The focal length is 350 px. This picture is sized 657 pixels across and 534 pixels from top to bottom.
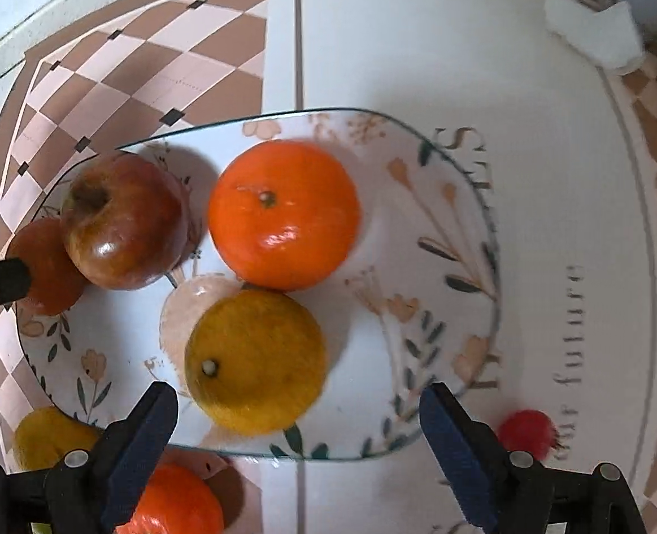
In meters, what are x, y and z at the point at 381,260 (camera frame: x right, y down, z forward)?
(0.025, -0.003, 0.162)

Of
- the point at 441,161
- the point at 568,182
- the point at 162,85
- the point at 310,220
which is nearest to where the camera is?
the point at 310,220

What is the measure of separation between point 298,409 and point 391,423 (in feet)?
0.153

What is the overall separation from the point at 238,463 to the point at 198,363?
0.094 m

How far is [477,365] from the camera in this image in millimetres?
132

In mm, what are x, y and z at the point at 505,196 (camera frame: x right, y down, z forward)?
(96, -39, 169)

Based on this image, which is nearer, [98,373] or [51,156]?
[98,373]

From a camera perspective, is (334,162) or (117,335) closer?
(334,162)

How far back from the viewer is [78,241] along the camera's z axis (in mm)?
121

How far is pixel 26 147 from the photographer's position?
0.703ft

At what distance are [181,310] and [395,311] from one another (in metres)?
0.108

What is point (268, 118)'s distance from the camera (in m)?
0.157

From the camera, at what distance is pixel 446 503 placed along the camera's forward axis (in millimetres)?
150

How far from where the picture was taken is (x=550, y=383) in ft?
0.504

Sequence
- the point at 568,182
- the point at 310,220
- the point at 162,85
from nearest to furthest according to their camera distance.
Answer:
the point at 310,220
the point at 568,182
the point at 162,85

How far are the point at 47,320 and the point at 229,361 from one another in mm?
164

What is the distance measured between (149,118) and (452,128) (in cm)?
19.0

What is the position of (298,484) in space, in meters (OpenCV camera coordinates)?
(-0.014, 0.116, 0.160)

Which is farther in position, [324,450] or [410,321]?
[410,321]

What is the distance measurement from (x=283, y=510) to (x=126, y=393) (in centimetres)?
11.1

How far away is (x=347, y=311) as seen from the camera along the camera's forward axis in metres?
0.161

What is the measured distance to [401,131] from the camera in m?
0.148

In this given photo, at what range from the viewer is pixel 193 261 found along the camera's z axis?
17.3 cm
